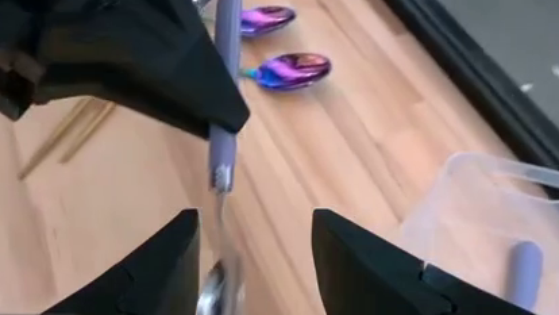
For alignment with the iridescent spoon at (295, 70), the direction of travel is right.
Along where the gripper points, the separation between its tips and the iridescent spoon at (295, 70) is 28.6 cm.
